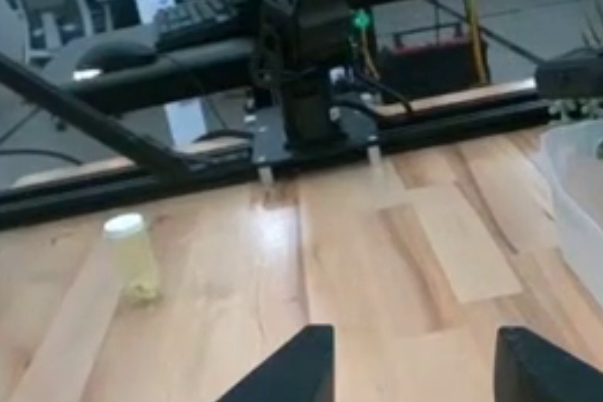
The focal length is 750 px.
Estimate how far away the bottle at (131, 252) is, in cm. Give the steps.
Actual size ≈ 6.4 cm
Endpoints: (121, 217), (145, 301)
Apparent size = √((145 - 121)² + (301 - 217)²) = 87 px
Depth = focal length × actual size / apparent size = 750 × 6.4 / 87 = 55.2 cm
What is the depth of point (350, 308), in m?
0.485
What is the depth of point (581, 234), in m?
0.443
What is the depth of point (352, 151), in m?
0.736
